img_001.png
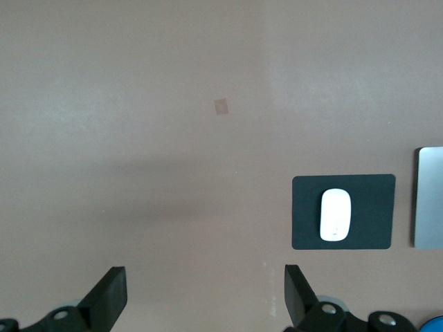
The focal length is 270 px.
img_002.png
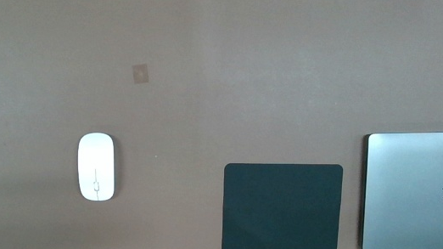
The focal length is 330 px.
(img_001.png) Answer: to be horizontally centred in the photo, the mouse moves left.
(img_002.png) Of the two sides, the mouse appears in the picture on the left.
